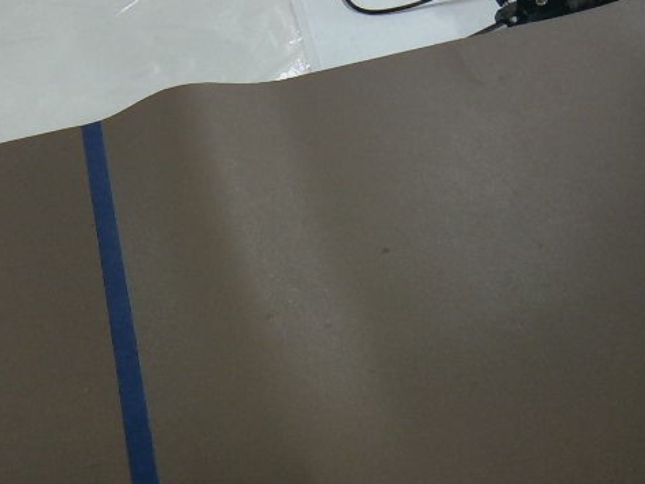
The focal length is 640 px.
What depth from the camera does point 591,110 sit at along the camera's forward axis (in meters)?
0.331

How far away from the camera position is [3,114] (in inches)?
18.67

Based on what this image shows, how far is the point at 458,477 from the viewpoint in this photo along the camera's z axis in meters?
0.240

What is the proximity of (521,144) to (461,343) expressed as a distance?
11.5 centimetres

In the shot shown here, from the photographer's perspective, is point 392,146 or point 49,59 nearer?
point 392,146

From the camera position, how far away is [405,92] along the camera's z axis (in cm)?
34.0

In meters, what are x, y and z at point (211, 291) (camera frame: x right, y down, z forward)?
(-0.049, 0.022, 0.283)

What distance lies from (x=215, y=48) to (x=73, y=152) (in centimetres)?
21.5

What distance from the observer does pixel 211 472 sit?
0.244 metres

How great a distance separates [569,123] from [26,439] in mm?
291

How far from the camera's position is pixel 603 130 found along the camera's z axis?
1.064ft

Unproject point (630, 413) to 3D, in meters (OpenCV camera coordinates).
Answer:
(0.123, 0.068, 0.249)

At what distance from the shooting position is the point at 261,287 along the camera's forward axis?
0.283 m

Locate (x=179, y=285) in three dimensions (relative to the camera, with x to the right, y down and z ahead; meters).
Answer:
(-0.064, 0.019, 0.285)

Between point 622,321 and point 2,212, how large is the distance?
0.289 metres

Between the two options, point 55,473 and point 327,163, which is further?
point 327,163

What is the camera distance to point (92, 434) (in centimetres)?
25.3

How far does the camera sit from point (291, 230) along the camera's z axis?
0.979 feet

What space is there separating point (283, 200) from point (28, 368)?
13.4 cm

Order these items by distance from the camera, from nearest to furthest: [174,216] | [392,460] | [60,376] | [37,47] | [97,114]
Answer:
[392,460] → [60,376] → [174,216] → [97,114] → [37,47]

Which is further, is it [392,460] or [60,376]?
[60,376]

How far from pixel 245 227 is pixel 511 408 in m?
0.142

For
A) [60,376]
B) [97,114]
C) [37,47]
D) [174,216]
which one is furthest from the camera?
[37,47]
